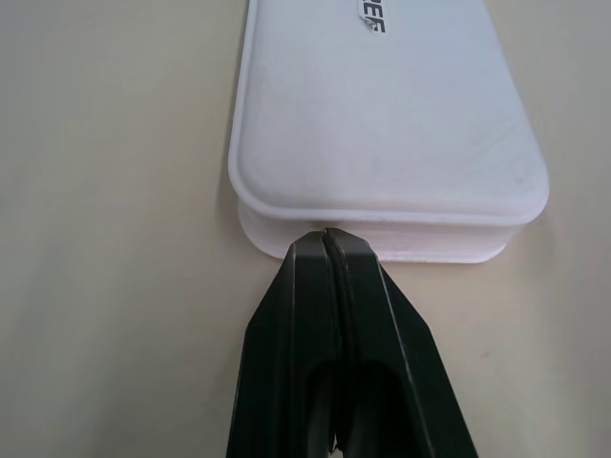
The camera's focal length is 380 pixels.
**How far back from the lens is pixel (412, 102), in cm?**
10.8 cm.

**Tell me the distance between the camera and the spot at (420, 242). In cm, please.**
10.5 cm.

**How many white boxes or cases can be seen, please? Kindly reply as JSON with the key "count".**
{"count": 1}

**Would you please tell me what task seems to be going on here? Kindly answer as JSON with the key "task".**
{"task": "approaching or pushing a white, rounded case with the gripper"}

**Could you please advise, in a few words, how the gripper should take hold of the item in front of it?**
Gently, by its sides.

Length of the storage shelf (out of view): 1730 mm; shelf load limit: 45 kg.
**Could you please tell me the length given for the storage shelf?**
The storage shelf's length is given as 1730 mm.

